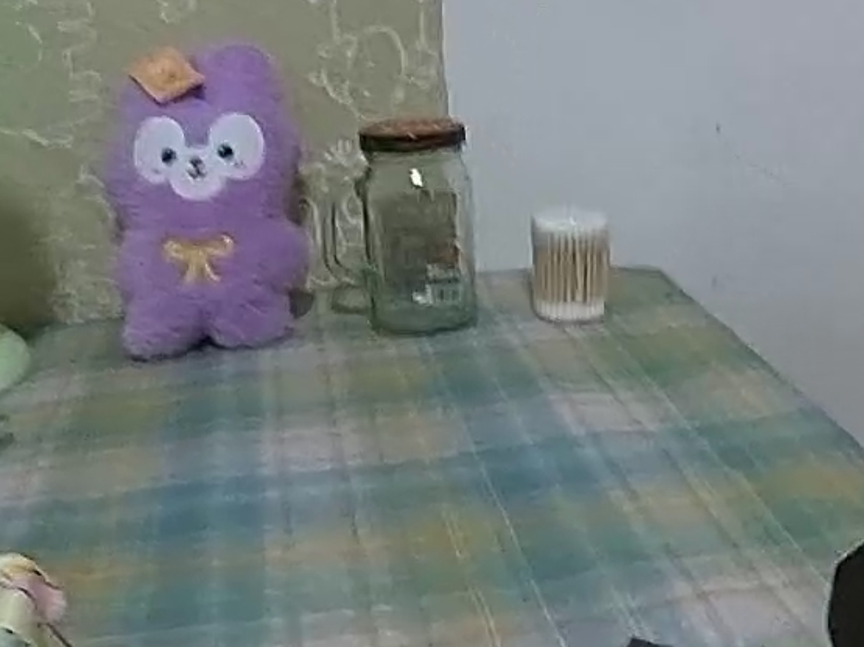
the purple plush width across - 13 cm
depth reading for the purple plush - 62 cm
